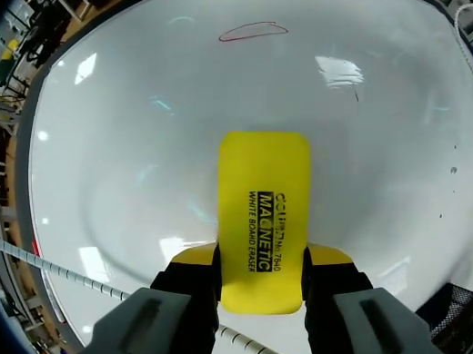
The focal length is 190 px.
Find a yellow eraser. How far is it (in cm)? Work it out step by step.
Position in the image: (263, 166)
Edge pixels: (218, 223), (306, 223)
Apparent size = 306 − 218 = 88 px
Real size ≈ 4.4 cm
Depth = focal length × real size / apparent size = 190 × 4.4 / 88 = 9.5 cm
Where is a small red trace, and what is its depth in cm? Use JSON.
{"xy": [271, 25], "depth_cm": 14.7}
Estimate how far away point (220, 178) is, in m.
0.092
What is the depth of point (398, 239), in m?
0.118
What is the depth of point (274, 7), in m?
0.151
